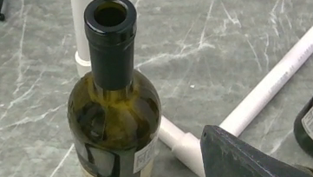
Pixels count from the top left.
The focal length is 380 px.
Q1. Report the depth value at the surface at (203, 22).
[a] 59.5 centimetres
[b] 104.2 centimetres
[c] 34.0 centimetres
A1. [a]

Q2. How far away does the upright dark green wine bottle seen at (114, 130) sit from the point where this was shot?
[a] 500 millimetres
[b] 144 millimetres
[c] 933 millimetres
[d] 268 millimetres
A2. [d]

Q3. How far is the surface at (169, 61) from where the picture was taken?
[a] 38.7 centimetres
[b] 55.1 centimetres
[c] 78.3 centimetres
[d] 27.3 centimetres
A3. [b]

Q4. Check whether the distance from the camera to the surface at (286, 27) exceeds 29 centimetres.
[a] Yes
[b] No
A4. [a]

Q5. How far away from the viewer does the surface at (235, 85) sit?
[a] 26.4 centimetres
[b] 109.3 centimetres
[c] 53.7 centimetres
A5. [c]

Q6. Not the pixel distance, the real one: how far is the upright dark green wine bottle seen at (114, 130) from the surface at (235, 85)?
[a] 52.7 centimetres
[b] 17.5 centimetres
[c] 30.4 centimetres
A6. [c]

